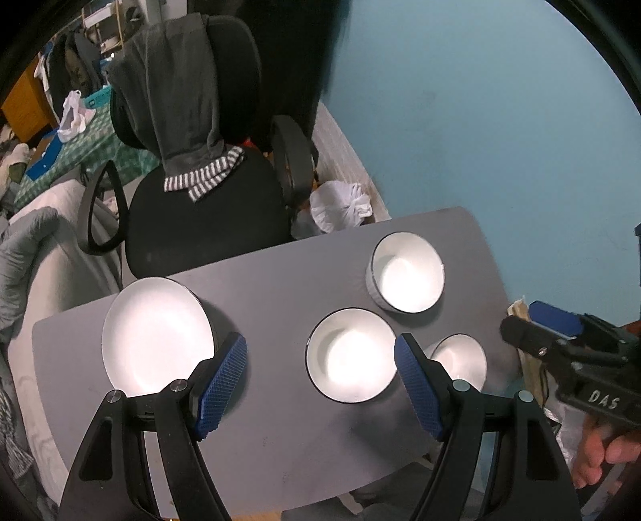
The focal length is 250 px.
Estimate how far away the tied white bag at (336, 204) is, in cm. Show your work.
True size ~ 20.0 cm
Edge pixels: (310, 210), (369, 198)
Size in the image = sqrt((369 - 310)**2 + (210 - 198)**2) = 60 px
Distance = focal length * true size / size in the image = 250 * 20.0 / 60 = 83.3 cm
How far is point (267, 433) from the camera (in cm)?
26.5
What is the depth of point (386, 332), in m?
0.278
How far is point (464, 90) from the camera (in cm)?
31.5
